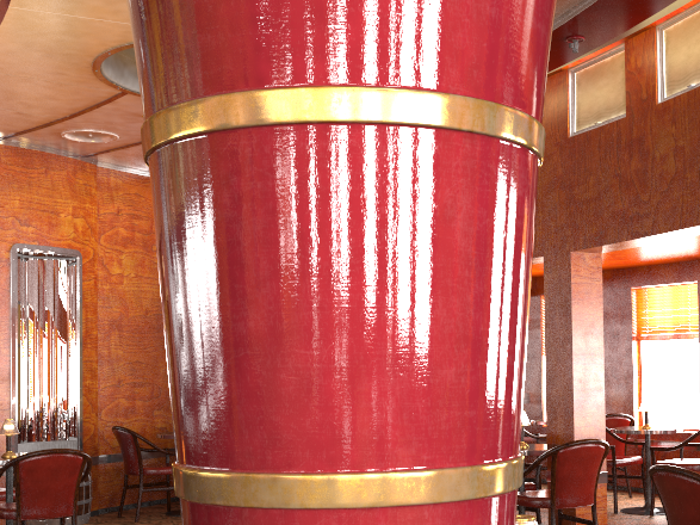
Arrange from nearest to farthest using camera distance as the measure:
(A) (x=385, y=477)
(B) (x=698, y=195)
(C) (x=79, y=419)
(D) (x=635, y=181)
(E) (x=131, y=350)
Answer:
(A) (x=385, y=477)
(B) (x=698, y=195)
(D) (x=635, y=181)
(C) (x=79, y=419)
(E) (x=131, y=350)

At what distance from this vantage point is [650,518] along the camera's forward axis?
8.42 meters

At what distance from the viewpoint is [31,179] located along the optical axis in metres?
9.24

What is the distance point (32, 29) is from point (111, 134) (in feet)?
8.63

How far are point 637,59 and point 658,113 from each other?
0.45 m

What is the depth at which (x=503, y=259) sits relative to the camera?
677 mm

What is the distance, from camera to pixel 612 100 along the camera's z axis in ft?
22.5

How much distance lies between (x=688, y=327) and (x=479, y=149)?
9753 mm

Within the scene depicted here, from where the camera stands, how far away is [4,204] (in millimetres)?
9037

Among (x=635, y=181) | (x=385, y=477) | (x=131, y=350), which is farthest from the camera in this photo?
(x=131, y=350)

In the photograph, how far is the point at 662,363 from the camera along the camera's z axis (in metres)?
10.2

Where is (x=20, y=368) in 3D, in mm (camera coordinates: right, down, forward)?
(-2773, 903, 9230)

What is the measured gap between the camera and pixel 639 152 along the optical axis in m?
6.49

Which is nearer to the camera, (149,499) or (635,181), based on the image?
(635,181)

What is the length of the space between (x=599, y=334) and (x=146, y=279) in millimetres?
4849

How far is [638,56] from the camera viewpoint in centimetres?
654

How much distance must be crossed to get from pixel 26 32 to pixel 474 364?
20.1ft

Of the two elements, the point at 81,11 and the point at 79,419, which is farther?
the point at 79,419

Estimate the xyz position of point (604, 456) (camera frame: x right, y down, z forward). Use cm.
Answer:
(160, 122, 649)

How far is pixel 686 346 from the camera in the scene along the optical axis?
9.92 metres

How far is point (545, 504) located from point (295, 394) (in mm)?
6052

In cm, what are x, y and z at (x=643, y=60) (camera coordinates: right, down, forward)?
(181, -125, 648)

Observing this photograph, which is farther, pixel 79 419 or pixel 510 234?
pixel 79 419
